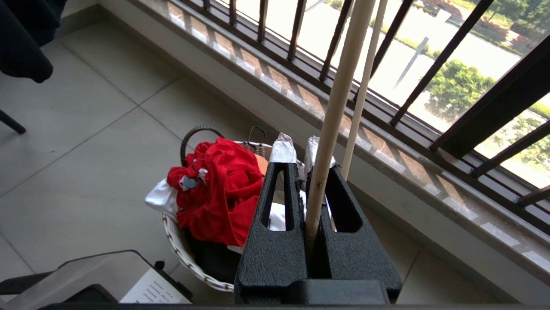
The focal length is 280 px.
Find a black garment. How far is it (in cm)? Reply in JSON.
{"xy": [29, 16], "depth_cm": 52.3}
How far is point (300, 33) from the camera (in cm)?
85.8
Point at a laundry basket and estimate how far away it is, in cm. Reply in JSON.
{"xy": [260, 149], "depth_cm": 72.8}
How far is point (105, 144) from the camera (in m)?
1.05
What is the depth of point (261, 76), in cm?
93.5
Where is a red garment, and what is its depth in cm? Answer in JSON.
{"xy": [216, 205], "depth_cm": 53.7}
